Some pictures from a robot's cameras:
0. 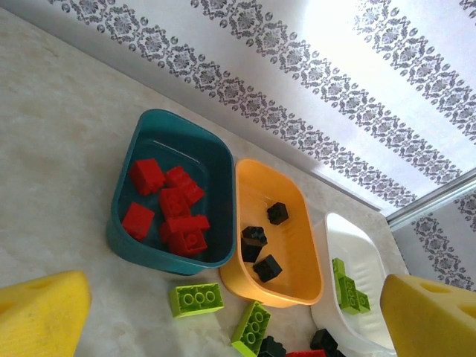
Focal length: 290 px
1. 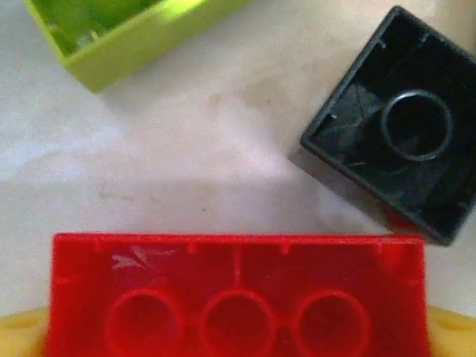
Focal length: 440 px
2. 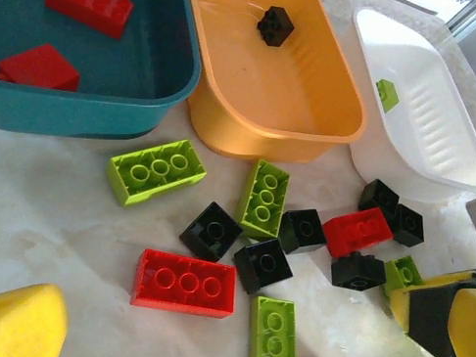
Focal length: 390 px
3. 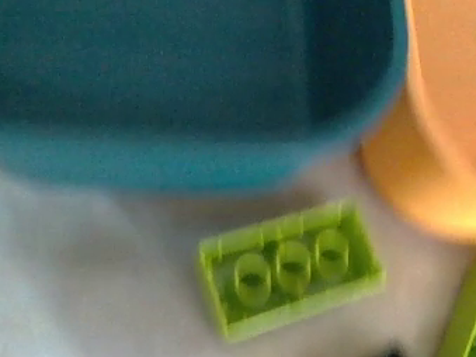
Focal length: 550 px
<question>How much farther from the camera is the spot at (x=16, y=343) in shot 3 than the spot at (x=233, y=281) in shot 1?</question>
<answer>0.111 metres</answer>
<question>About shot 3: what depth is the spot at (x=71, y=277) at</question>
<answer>0.199 metres</answer>
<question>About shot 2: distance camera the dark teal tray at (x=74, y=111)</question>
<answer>0.237 metres</answer>
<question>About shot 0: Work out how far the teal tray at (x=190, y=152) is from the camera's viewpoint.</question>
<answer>0.513 metres</answer>
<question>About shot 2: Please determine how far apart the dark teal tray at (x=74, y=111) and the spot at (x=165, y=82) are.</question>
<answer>0.100 metres</answer>
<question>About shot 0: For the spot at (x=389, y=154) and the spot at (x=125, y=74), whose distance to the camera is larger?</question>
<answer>The spot at (x=389, y=154)</answer>
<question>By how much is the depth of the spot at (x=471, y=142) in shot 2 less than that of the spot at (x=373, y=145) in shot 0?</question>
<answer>0.300 metres</answer>
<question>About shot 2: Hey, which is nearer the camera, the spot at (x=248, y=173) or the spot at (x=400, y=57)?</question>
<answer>The spot at (x=248, y=173)</answer>
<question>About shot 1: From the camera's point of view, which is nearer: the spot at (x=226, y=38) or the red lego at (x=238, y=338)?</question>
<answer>The red lego at (x=238, y=338)</answer>
